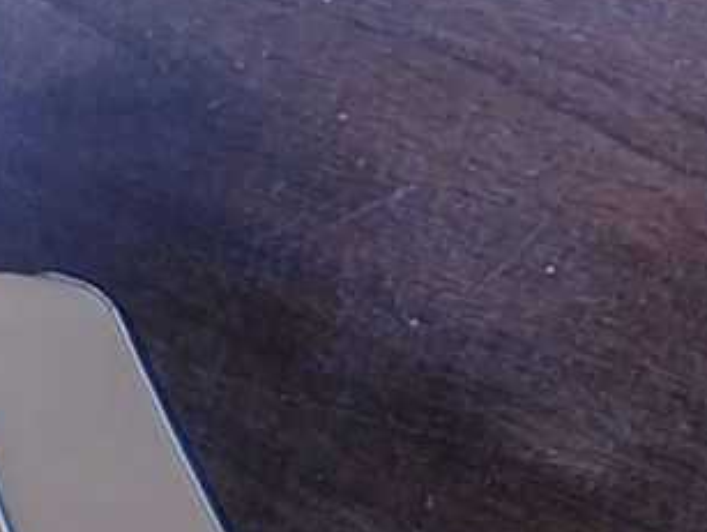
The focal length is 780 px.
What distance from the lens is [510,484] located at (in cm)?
11.5

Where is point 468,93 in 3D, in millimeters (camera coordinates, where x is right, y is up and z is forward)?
(18, 27, 119)

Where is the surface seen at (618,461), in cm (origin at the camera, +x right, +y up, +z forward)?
(3.9, -2.9, 10.9)

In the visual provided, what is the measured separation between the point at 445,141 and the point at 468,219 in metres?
0.013

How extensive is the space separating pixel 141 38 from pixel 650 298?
10.5 centimetres

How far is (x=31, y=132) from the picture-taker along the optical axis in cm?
15.7

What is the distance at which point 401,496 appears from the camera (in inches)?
4.80

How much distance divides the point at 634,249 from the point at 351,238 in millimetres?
45

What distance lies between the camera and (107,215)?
0.147 meters

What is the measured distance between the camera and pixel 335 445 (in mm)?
127

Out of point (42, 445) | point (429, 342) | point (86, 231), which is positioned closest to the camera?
point (42, 445)

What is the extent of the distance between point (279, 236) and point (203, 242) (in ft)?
0.051

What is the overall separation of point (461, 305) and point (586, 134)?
1.26 inches

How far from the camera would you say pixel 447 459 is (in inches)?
4.69

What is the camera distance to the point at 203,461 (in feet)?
0.450

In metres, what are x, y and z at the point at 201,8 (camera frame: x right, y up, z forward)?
(-0.029, 0.048, 0.140)

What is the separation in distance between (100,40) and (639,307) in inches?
4.51

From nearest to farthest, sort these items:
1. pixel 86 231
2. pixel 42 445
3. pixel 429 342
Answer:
pixel 42 445, pixel 429 342, pixel 86 231

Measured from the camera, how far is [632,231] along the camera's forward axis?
0.109 metres

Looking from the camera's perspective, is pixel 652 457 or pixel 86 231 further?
pixel 86 231

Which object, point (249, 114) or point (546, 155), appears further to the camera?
point (249, 114)

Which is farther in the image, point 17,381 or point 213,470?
point 213,470

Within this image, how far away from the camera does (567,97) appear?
0.370ft
